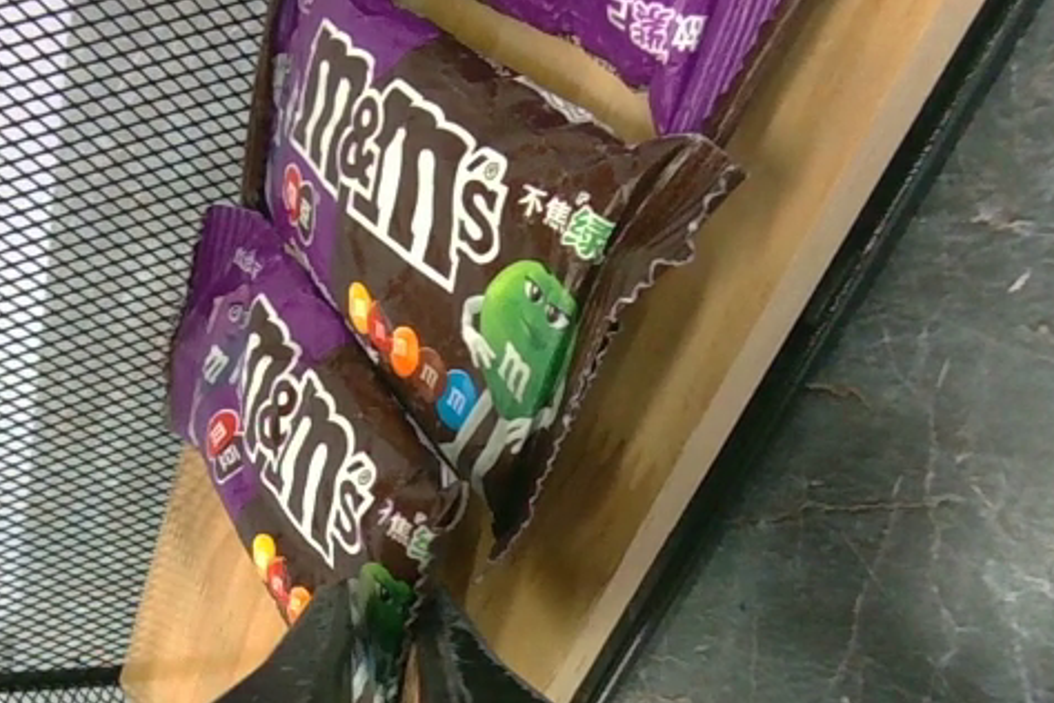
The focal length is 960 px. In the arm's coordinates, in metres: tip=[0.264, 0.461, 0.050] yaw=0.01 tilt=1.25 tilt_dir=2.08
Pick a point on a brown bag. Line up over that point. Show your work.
Brown bag: pixel (434, 205)
Going straight down, the gripper lands at: (382, 605)
Gap right in the image ≈ 0.016 m
Gap up in the image ≈ 0.059 m
Image right, in the arm's axes = (cos(yaw), sin(yaw)) = (cos(0.01), sin(0.01)) = (1.000, 0.010)
Image up, in the arm's axes = (-sin(yaw), cos(yaw)) = (-0.010, 1.000)
Move = gap right * image right + gap up * image up = 0.016 * (1.000, 0.010) + 0.059 * (-0.010, 1.000) = (0.015, 0.059) m
New position = tip + move = (0.264, 0.461) + (0.015, 0.059) = (0.279, 0.520) m
Length of the move = sqrt(0.015^2 + 0.059^2) = 0.061 m
Lined up already (within 0.02 m)? 0.061 >= 0.02, so no
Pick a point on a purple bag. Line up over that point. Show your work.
Purple bag: pixel (312, 439)
Going straight down, the gripper lands at: (382, 605)
Gap right in the image ≈ -0.019 m
Gap up in the image ≈ 0.028 m
Image right, in the arm's axes = (cos(yaw), sin(yaw)) = (cos(0.01), sin(0.01)) = (1.000, 0.010)
Image up, in the arm's axes = (-sin(yaw), cos(yaw)) = (-0.010, 1.000)
Move = gap right * image right + gap up * image up = -0.019 * (1.000, 0.010) + 0.028 * (-0.010, 1.000) = (-0.019, 0.028) m
New position = tip + move = (0.264, 0.461) + (-0.019, 0.028) = (0.245, 0.489) m
Length of the move = sqrt((-0.019)^2 + 0.028^2) = 0.034 m
Lined up already (within 0.02 m)? 0.034 >= 0.02, so no
